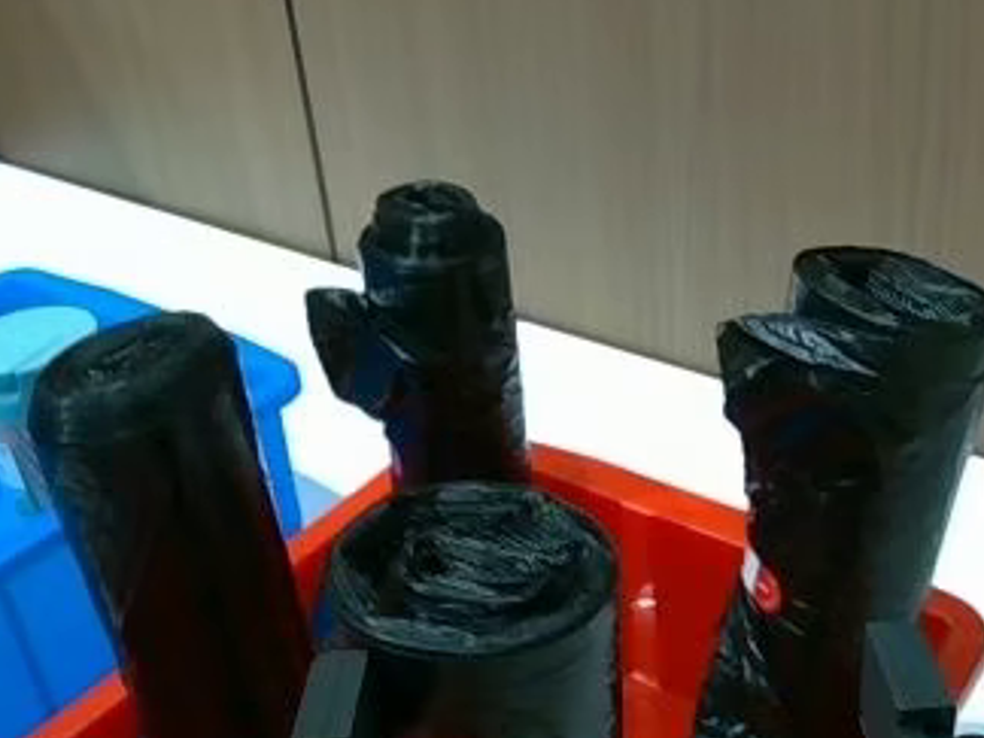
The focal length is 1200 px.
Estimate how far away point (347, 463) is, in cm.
50.0
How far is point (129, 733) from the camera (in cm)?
29.1
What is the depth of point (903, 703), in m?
0.14
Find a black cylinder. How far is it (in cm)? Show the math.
Position in the image: (420, 350)
Opposite edges: (317, 345), (514, 328)
Apparent size = sqrt((514 - 317)**2 + (345 - 328)**2) = 198 px
Physical size ~ 5.2 cm
Depth = focal length * physical size / apparent size = 1200 * 5.2 / 198 = 31.5 cm
